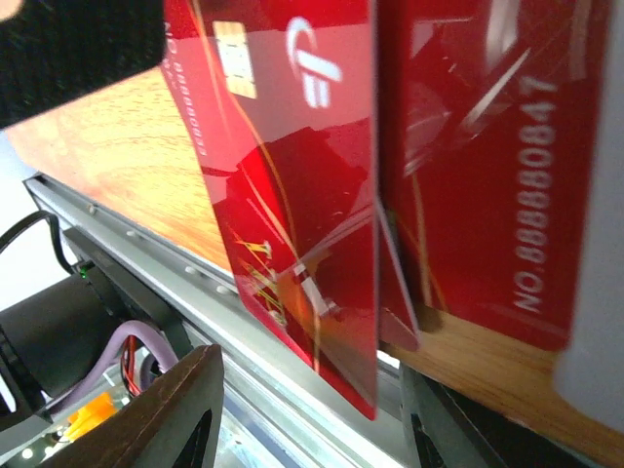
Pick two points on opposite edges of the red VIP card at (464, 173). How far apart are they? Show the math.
Physical size ≈ 2.2 cm
Edge pixels: (381, 172), (589, 175)
Size in the image = √((589 − 381)² + (175 − 172)²) = 208 px
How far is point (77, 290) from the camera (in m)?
0.24
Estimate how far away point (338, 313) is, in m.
0.07
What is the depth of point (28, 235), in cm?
48.9
